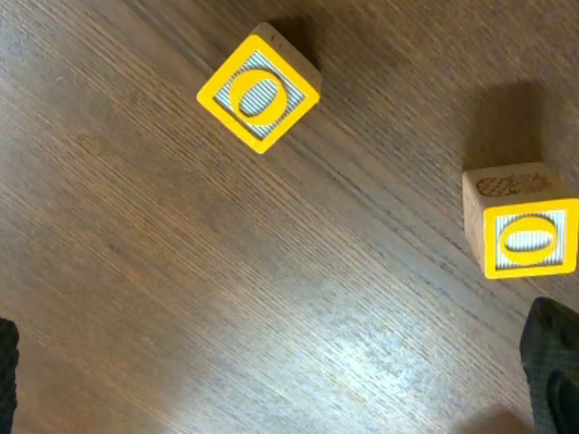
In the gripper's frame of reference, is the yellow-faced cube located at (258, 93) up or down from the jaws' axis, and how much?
Up 2.4 cm.
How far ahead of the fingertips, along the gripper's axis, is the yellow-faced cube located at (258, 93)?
8.3 cm.
